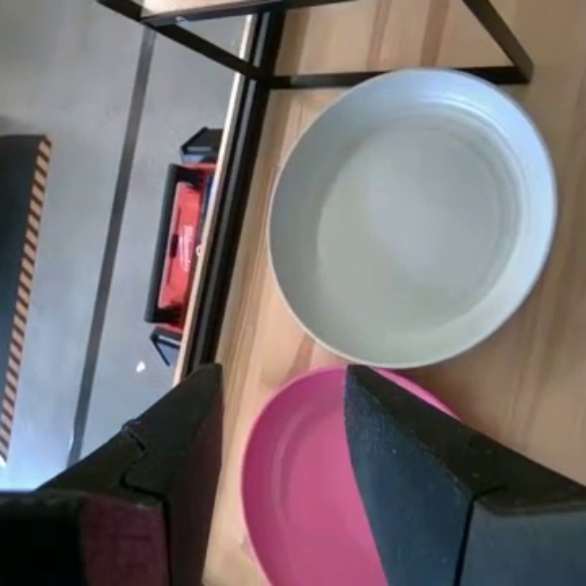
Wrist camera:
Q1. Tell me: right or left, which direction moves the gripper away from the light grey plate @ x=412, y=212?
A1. Left

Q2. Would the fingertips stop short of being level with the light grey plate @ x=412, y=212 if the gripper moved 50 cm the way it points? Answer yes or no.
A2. No

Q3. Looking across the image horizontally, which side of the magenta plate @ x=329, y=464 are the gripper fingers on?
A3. Left

